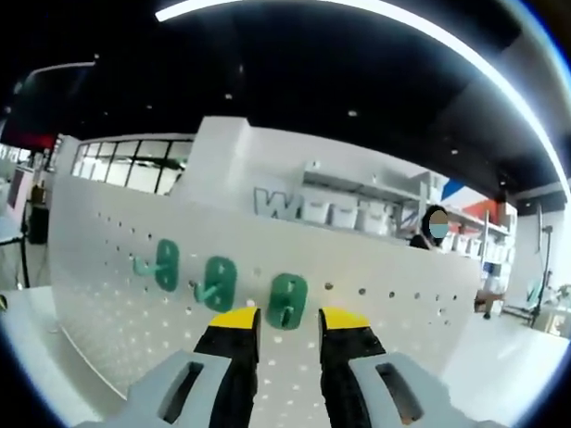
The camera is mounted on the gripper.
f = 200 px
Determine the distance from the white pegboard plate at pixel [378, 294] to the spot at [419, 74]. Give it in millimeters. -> 2136 mm.
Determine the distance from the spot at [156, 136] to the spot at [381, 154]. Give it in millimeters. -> 4214 mm.
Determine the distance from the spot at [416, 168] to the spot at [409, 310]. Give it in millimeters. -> 3165 mm.
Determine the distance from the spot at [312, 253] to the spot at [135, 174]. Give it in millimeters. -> 4577 mm.
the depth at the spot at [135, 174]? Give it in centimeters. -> 325.4 cm.
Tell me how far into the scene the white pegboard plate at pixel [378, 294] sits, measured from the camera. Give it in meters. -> 0.126 m.
